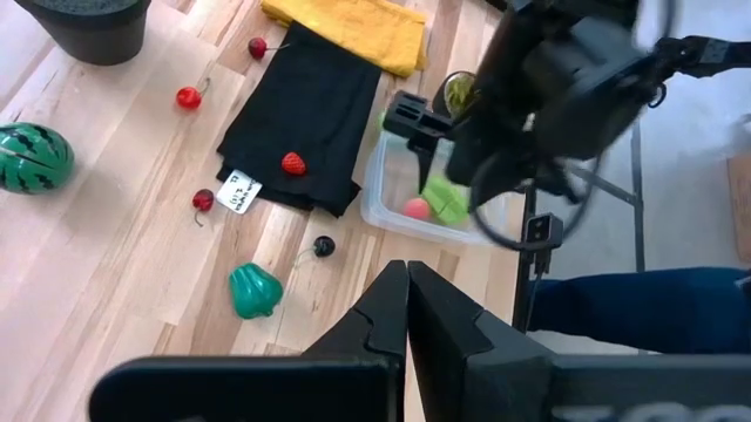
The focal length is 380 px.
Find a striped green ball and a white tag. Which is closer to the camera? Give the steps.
Striped green ball: pixel (38, 156), depth ≈ 31.7 cm
White tag: pixel (241, 188), depth ≈ 42.9 cm
Comparison: 31.7 < 42.9
Closer to the camera: striped green ball
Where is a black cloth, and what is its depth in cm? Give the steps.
Position in the image: (306, 110)
Opposite edges: (251, 97), (356, 154)
Size in pixels = √((356 - 251)² + (154 - 97)²) = 119 px
True size ≈ 14.6 cm
Depth = focal length × true size / size in pixels = 380 × 14.6 / 119 = 46.6 cm
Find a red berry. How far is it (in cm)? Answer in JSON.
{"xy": [293, 164], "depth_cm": 44.5}
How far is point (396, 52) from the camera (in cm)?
56.9
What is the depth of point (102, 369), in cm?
33.8
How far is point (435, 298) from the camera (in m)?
0.080
